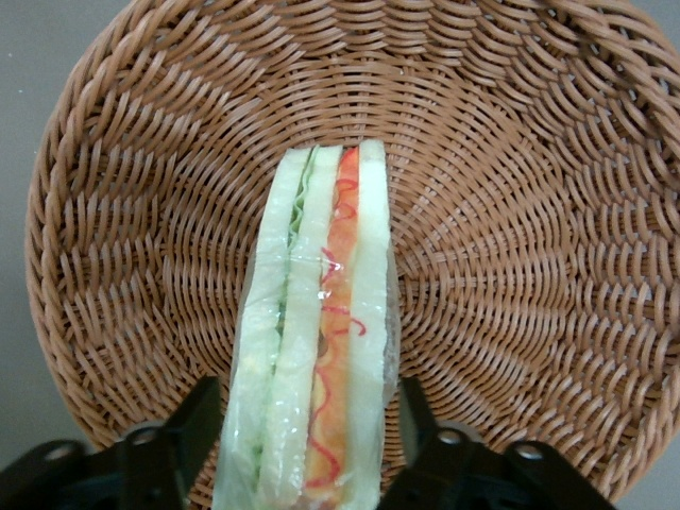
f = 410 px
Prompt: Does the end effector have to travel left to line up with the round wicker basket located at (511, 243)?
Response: No

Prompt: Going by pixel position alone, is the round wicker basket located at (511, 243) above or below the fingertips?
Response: Above

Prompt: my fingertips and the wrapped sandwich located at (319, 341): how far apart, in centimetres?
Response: Around 4.0 centimetres

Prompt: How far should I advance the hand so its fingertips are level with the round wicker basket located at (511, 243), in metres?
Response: Around 0.048 metres

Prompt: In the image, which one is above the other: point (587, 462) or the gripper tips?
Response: The gripper tips

